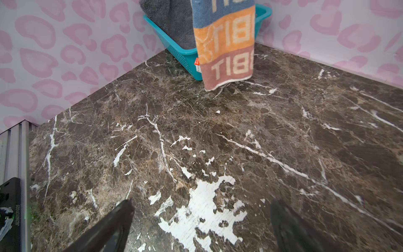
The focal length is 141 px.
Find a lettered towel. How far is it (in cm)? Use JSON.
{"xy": [227, 43], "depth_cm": 26.9}
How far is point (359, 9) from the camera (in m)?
0.30
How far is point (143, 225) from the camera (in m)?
0.23
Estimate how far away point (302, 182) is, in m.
0.23
